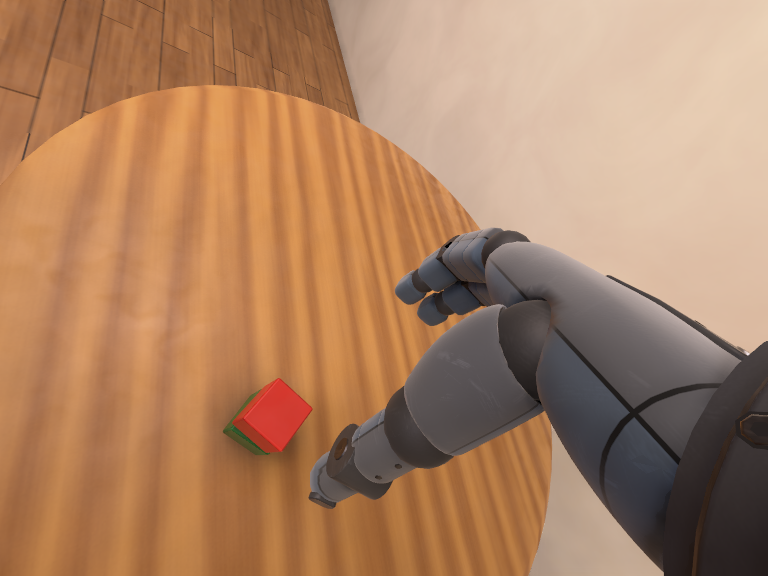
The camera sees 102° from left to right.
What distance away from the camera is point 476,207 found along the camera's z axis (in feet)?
3.806

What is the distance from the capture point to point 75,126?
13.33 inches

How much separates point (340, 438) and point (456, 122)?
1.398 m

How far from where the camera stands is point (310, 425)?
13.59 inches

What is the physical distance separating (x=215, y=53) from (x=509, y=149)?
134.7 centimetres

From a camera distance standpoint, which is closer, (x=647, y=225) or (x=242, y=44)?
(x=647, y=225)

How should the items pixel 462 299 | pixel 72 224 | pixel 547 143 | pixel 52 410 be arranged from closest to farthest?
pixel 462 299, pixel 52 410, pixel 72 224, pixel 547 143

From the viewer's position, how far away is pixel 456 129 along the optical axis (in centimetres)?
125.8

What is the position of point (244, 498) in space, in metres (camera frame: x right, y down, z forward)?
(-0.128, 0.193, 0.284)

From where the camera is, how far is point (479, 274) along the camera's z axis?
125 millimetres

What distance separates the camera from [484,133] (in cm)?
115.1

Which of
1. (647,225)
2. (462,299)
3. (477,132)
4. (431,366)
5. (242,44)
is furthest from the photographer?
(242,44)

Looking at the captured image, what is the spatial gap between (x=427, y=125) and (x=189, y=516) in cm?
150.5

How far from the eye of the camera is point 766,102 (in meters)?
0.625

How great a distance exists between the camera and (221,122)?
0.452 m

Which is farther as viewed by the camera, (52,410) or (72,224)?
(72,224)

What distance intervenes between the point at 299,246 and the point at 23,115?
3.392 feet

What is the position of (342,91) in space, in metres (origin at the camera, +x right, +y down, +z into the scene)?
(-0.252, -1.193, 1.878)

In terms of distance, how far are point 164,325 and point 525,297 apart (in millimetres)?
340

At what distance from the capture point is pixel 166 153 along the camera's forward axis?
0.381 m

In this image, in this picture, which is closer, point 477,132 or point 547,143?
point 547,143

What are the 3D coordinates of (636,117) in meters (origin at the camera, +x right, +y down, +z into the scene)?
(0.647, -0.437, 0.792)

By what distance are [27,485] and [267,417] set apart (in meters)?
0.162
